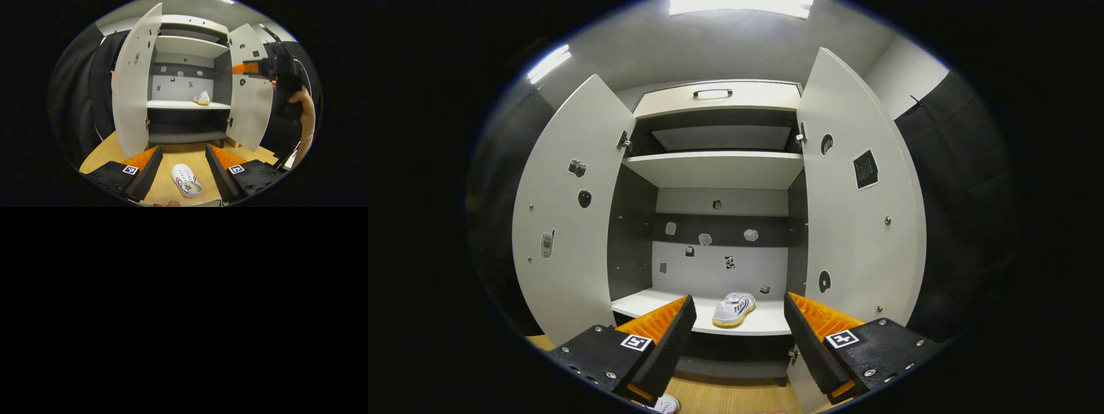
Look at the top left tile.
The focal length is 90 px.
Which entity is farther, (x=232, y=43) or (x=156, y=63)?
(x=156, y=63)

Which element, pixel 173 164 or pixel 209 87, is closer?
pixel 173 164

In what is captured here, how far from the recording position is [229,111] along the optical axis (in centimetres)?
49.5

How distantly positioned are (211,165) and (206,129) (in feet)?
1.565

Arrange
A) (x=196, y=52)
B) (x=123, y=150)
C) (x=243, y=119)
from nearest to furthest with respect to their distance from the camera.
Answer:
(x=123, y=150) → (x=243, y=119) → (x=196, y=52)

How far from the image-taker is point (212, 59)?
69.0 cm

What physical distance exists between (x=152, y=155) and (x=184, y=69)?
2.222 ft

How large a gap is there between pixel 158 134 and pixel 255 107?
49.8cm

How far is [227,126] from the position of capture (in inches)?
19.05

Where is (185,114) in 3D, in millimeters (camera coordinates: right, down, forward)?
(8, 96, 690)

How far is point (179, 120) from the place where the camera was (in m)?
0.683

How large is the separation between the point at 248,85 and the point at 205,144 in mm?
486

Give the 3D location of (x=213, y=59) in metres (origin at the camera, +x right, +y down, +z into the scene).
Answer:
(0.258, -0.437, 0.683)

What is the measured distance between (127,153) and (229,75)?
66.5 cm

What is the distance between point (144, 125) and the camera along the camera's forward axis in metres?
0.370

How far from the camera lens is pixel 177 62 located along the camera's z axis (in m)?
0.641

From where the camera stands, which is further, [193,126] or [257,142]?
[193,126]

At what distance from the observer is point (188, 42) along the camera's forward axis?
455 mm

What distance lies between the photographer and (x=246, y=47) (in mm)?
293

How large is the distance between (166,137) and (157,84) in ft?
1.412

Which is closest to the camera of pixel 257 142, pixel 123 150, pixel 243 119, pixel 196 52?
pixel 123 150

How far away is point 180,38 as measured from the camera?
40.8 centimetres

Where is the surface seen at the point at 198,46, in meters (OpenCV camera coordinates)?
(0.098, -0.440, 0.500)
